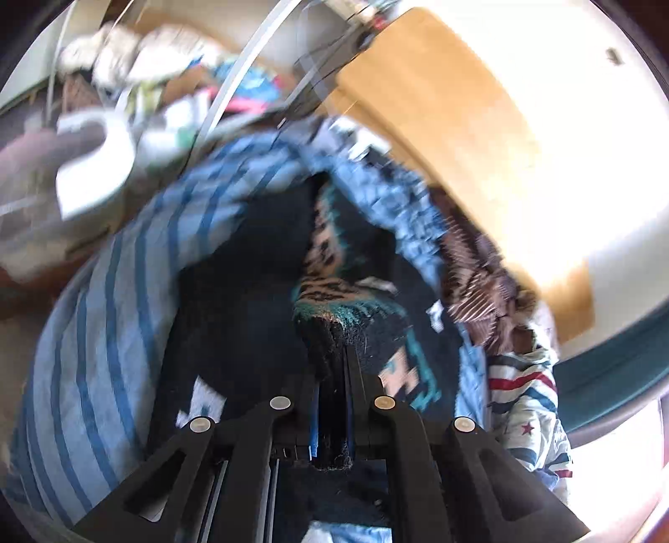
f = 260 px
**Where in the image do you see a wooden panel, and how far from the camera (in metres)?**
(439, 125), 0.531 m

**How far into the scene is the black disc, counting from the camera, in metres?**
I can't see the black disc here.

